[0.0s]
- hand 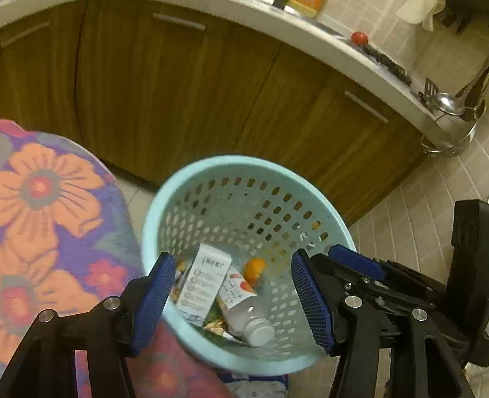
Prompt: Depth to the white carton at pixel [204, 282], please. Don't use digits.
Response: thirty-five centimetres

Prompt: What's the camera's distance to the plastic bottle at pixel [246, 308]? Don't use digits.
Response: thirty-three centimetres

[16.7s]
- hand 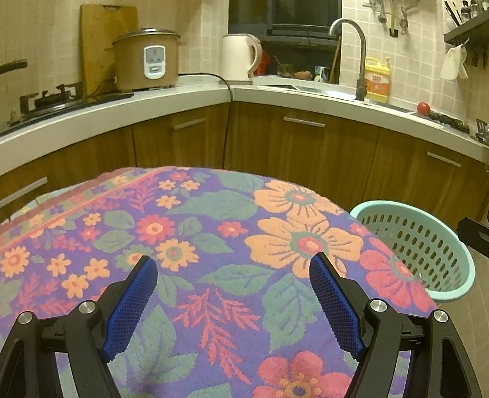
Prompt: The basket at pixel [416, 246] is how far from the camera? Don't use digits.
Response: forty-three centimetres

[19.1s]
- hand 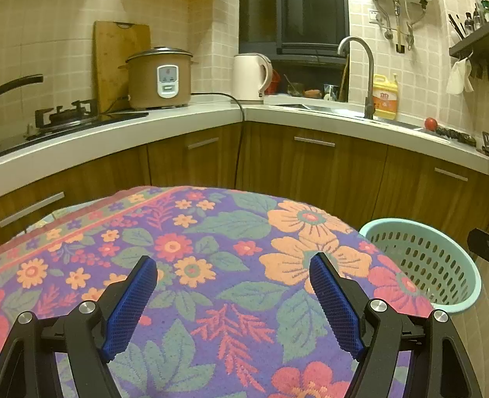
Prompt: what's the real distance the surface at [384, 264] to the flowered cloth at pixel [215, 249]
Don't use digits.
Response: twenty centimetres

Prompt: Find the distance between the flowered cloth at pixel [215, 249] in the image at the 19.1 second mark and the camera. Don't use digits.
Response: twenty-seven centimetres

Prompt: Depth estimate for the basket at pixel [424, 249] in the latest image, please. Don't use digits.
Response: forty-two centimetres

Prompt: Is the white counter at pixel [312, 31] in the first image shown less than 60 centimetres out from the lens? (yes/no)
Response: yes

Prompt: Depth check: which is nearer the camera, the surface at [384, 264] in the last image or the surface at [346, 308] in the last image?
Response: the surface at [346, 308] in the last image

